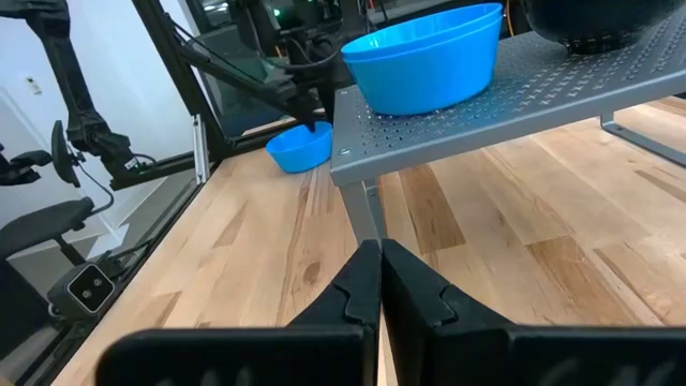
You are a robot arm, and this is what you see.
Input: Of the two, the spot at x=219, y=121 and the spot at x=282, y=208, which one is farther back?
Output: The spot at x=219, y=121.
Input: Please determine how far apart the spot at x=298, y=281 and the spot at x=621, y=192 are. A rough figure will do.
Output: 32 cm.
Input: How much farther off is the spot at x=414, y=194 than the spot at x=621, y=192? A rough figure will do.
Output: 10 cm.
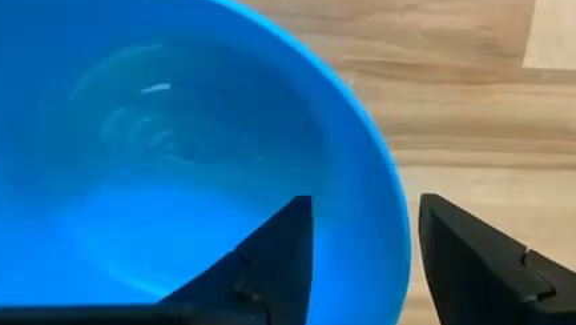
Input: Of the two, the spot at x=403, y=75 and the spot at x=571, y=284, which one is farther back?
Output: The spot at x=403, y=75.
Input: Please determine how far apart the spot at x=447, y=193 and the spot at x=403, y=75 are. A rough figure will do.
Output: 4 cm.
Input: How much farther off is the spot at x=84, y=213 than the spot at x=548, y=4? A rough figure will do.
Output: 3 cm.
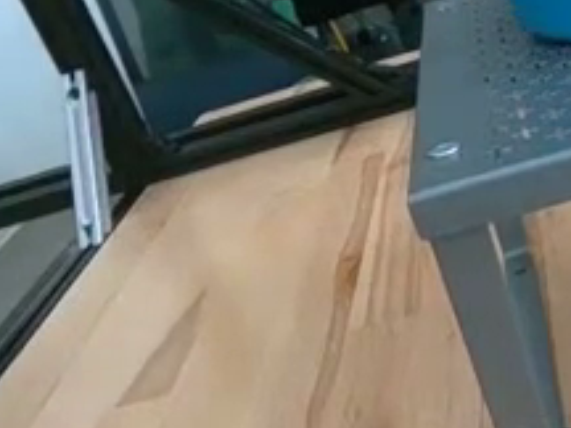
Input: Of the two, the spot at x=368, y=64 and the spot at x=215, y=400, which one is farther back?
Output: The spot at x=368, y=64.
Input: Please determine how far apart the spot at x=215, y=400 and the spot at x=559, y=299 are. A rough figure will do.
Output: 18 cm.
